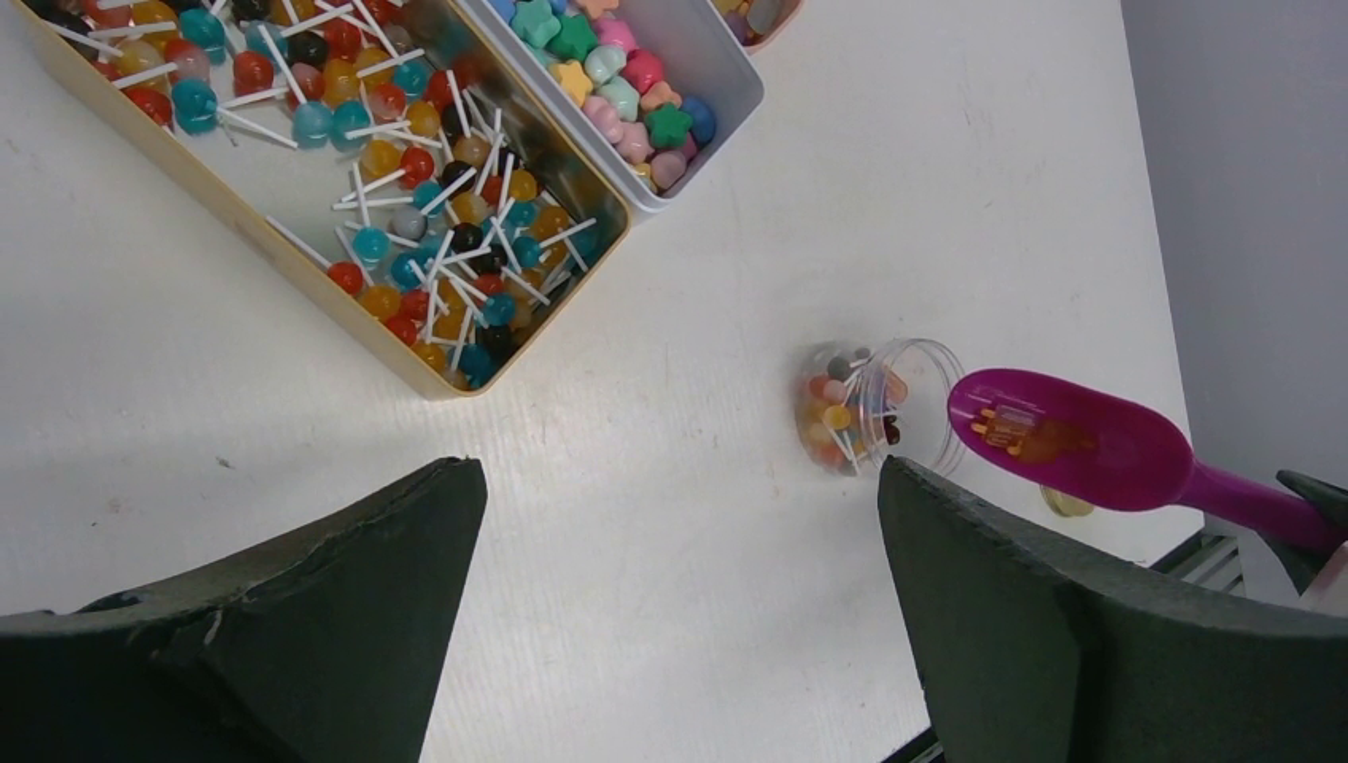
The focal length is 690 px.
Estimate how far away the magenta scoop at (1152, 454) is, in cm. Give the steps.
Physical span ≈ 5.1 cm
Edges: (1133, 511), (1165, 417)
Apparent span = √((1165 − 1133)² + (511 − 417)²) = 99 px
Depth = focal length × physical span / apparent span = 690 × 5.1 / 99 = 35.5 cm
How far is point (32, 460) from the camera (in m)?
0.231
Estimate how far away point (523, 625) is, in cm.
31.8
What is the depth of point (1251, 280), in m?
0.697
